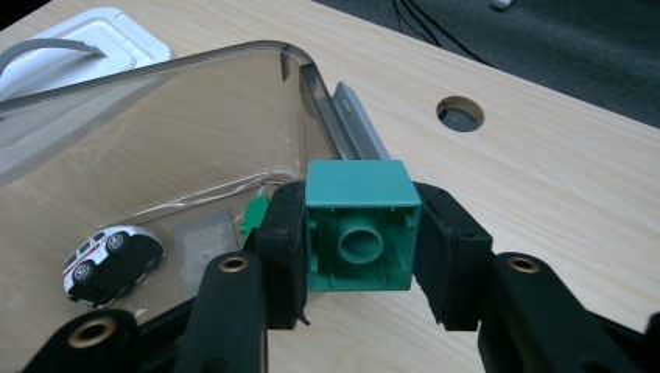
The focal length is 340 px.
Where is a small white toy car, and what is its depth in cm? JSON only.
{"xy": [109, 260], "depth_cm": 24.1}
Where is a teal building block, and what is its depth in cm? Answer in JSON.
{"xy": [360, 226], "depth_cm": 8.6}
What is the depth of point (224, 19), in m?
0.437
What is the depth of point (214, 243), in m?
0.291
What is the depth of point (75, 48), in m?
0.373
